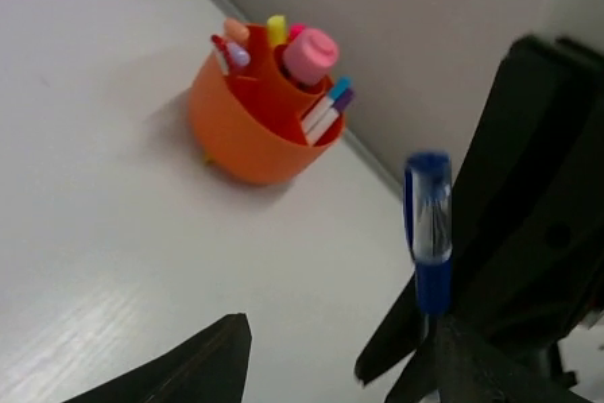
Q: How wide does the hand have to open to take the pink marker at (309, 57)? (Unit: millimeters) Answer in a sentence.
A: The real-world width of the pink marker at (309, 57) is close to 51 millimeters.
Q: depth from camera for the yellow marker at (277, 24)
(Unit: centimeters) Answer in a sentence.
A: Seen from the camera, the yellow marker at (277, 24) lies at a depth of 52.5 centimeters.
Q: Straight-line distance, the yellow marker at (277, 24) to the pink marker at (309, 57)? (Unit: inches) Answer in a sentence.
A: The real-world distance between the yellow marker at (277, 24) and the pink marker at (309, 57) is approximately 3.1 inches.
